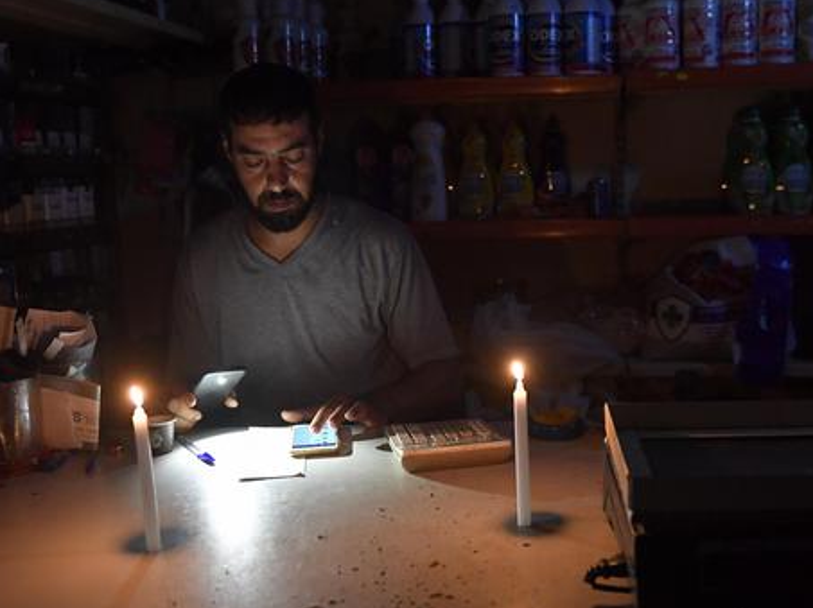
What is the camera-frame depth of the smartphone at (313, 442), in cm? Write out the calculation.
Edges: (290, 440), (342, 440)
Physical size across the line of sight ≈ 8.8 cm
Apparent size = 342 - 290 = 52 px
Focal length ≈ 890 px
Distance = focal length × physical size / apparent size = 890 × 8.8 / 52 = 150.6 cm
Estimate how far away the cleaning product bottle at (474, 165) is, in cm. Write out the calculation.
Edges: (473, 123), (476, 218)
Physical size across the line of sight ≈ 29.0 cm
Apparent size = √((476 - 473)² + (218 - 123)²) = 95 px
Distance = focal length × physical size / apparent size = 890 × 29.0 / 95 = 271.7 cm
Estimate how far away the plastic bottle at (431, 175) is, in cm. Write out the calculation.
Edges: (426, 115), (430, 221)
Physical size across the line of sight ≈ 31.8 cm
Apparent size = √((430 - 426)² + (221 - 115)²) = 106 px
Distance = focal length × physical size / apparent size = 890 × 31.8 / 106 = 267.0 cm
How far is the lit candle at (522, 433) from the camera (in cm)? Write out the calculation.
Edges: (518, 358), (524, 530)
Physical size across the line of sight ≈ 23.0 cm
Apparent size = √((524 - 518)² + (530 - 358)²) = 172 px
Distance = focal length × physical size / apparent size = 890 × 23.0 / 172 = 119.0 cm
